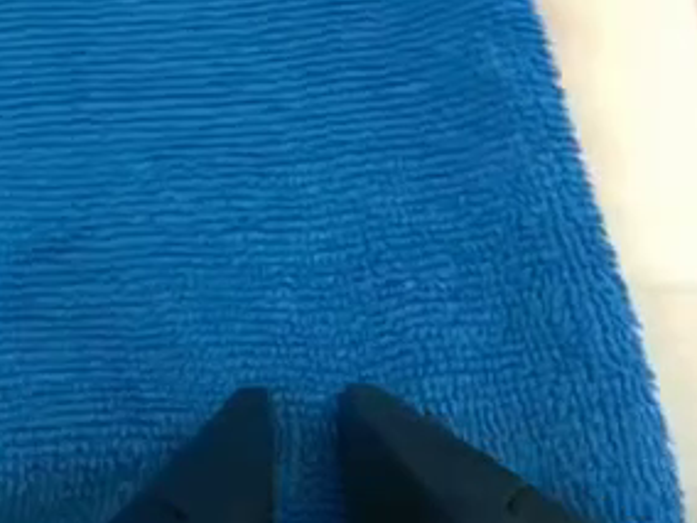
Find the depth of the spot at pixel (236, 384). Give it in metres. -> Its depth is about 0.112m.
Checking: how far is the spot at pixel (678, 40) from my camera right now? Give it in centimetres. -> Roughly 13.6cm.
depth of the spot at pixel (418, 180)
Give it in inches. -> Roughly 4.9in.
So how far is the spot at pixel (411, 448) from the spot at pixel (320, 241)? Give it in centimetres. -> The distance is about 4.2cm.
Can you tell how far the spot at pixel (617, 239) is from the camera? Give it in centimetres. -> About 12.5cm.
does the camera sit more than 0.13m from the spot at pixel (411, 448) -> no
